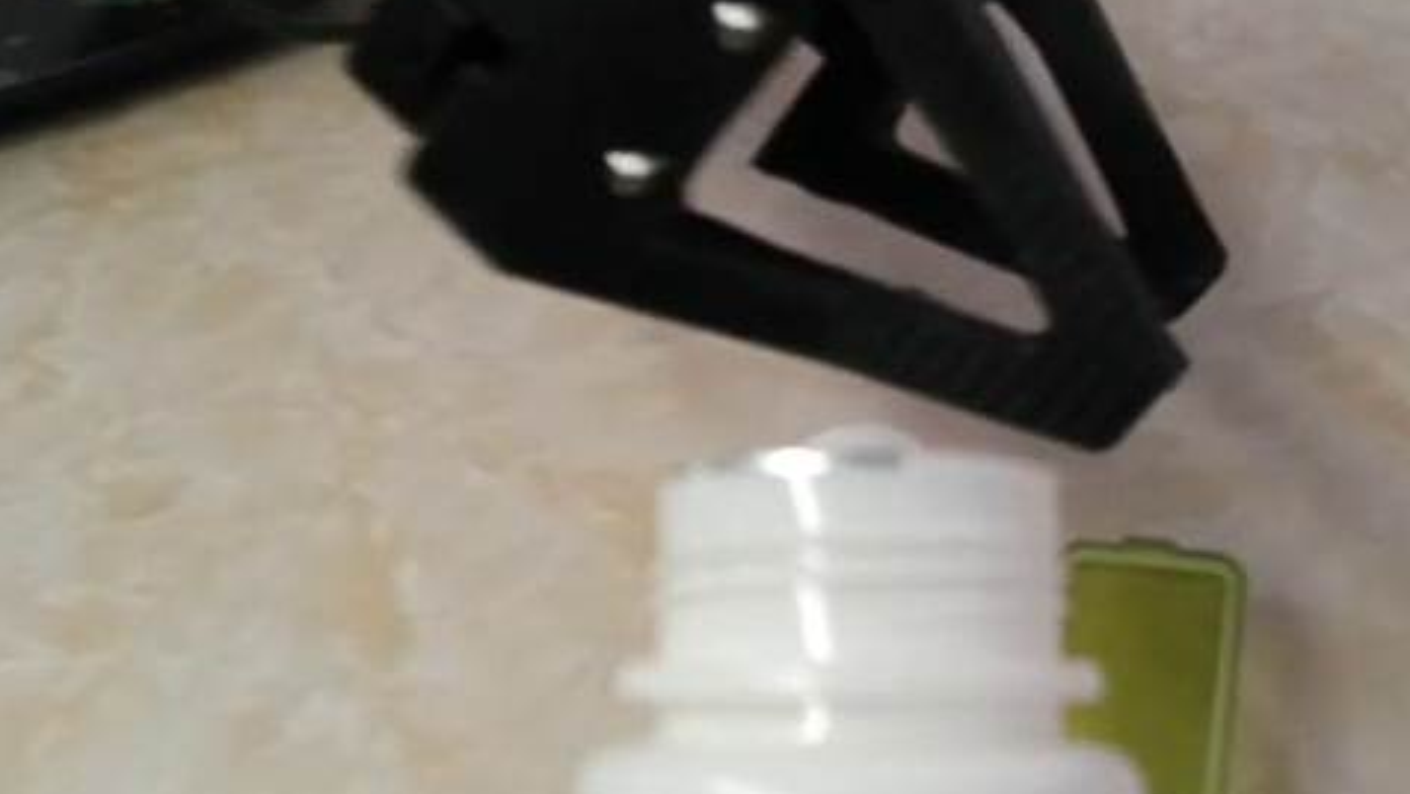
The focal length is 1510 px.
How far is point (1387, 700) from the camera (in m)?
0.228
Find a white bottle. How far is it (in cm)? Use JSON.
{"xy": [860, 685], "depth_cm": 7.4}
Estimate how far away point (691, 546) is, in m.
0.083
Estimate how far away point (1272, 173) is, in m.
0.357
